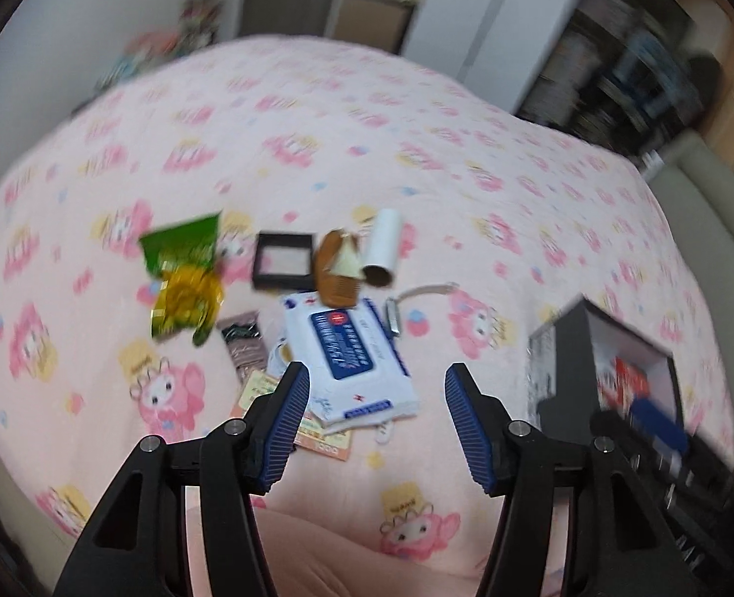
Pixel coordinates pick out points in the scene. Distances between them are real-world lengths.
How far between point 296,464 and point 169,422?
120 mm

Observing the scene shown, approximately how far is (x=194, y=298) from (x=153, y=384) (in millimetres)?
93

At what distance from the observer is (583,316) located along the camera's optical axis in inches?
11.52

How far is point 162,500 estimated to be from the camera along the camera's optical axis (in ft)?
0.157

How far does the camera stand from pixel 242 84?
54.1 centimetres

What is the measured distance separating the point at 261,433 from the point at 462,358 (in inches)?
11.38

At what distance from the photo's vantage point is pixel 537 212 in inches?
21.93

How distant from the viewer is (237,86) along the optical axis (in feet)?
1.745

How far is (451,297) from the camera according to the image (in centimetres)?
36.9

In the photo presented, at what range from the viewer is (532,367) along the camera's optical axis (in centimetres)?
34.9

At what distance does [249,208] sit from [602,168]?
1.195 metres

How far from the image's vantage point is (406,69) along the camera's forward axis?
2.766ft

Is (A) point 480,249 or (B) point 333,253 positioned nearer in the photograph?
(B) point 333,253

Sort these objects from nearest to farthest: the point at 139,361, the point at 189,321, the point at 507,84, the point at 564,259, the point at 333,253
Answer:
the point at 139,361 < the point at 189,321 < the point at 333,253 < the point at 564,259 < the point at 507,84

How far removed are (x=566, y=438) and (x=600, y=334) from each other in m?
0.181

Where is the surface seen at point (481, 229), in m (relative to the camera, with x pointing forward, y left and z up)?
(0.457, -0.184, 0.111)

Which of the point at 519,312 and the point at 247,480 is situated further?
the point at 519,312

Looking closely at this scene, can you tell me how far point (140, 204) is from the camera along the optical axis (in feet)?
0.997

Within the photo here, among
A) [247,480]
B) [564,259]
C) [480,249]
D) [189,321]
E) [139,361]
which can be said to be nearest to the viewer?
[247,480]

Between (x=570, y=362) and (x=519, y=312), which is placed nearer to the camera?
(x=570, y=362)

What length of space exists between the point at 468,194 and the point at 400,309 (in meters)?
0.290

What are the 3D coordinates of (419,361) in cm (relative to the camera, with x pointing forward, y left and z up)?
(31.6, -5.6, -6.7)

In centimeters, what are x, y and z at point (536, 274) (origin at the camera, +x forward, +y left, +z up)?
(44.8, -28.0, 3.8)
